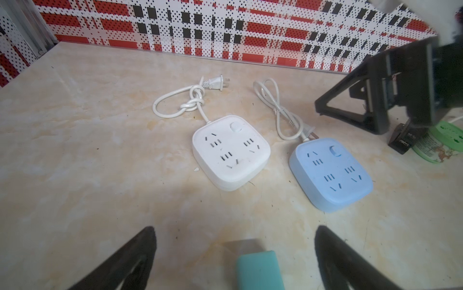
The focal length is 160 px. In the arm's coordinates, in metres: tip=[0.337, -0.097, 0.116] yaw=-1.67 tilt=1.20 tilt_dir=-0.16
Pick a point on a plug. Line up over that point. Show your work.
Plug: at (217, 83)
Spot straight below the gripper: (219, 266)
Error right in the picture ≈ -0.021 m
Error up in the picture ≈ 0.289 m
Picture right, in the arm's axes = (cos(yaw), sin(yaw)) = (cos(-1.67), sin(-1.67)) = (-0.099, -0.995)
Picture up, in the arm's axes = (-sin(yaw), cos(yaw)) = (0.995, -0.099)
Move = error right × picture right + error up × picture up = -0.021 × (-0.099, -0.995) + 0.289 × (0.995, -0.099) = (0.290, -0.008) m
Goal = tip + move = (0.337, -0.097) + (0.290, -0.008) = (0.627, -0.105) m
Distance to move = √(0.290² + (-0.008)²) = 0.290 m
Lined up already (within 0.02 m)? 0.290 ≥ 0.02, so no
